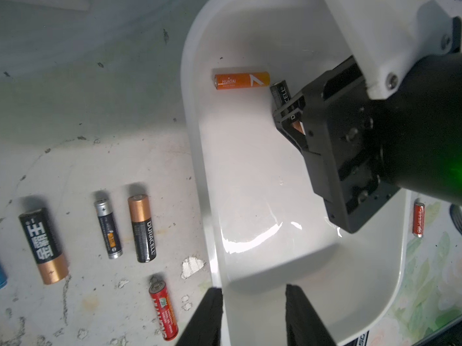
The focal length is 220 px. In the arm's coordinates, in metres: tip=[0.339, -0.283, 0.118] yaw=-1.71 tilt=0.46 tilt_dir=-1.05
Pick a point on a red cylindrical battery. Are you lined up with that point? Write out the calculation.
Red cylindrical battery: pixel (159, 294)
Spot straight below the gripper: (212, 205)
Gap right in the image ≈ -0.047 m
Gap up in the image ≈ -0.064 m
Image right, in the arm's axes = (cos(yaw), sin(yaw)) = (cos(-1.71), sin(-1.71)) = (-0.139, -0.990)
Image up, in the arm's axes = (-sin(yaw), cos(yaw)) = (0.990, -0.139)
Move = gap right × image right + gap up × image up = -0.047 × (-0.139, -0.990) + (-0.064) × (0.990, -0.139) = (-0.057, 0.055) m
Goal = tip + move = (0.339, -0.283) + (-0.057, 0.055) = (0.282, -0.228) m
Distance to move = √((-0.057)² + 0.055²) = 0.079 m
Lined up (within 0.02 m)? 0.079 ≥ 0.02, so no
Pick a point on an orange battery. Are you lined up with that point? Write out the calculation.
Orange battery: pixel (257, 79)
Spot straight below the gripper: (212, 205)
Gap right in the image ≈ 0.038 m
Gap up in the image ≈ 0.096 m
Image right, in the arm's axes = (cos(yaw), sin(yaw)) = (cos(-1.71), sin(-1.71)) = (-0.139, -0.990)
Image up, in the arm's axes = (-sin(yaw), cos(yaw)) = (0.990, -0.139)
Move = gap right × image right + gap up × image up = 0.038 × (-0.139, -0.990) + 0.096 × (0.990, -0.139) = (0.090, -0.051) m
Goal = tip + move = (0.339, -0.283) + (0.090, -0.051) = (0.429, -0.334) m
Distance to move = √(0.090² + (-0.051)²) = 0.103 m
Lined up (within 0.02 m)? 0.103 ≥ 0.02, so no
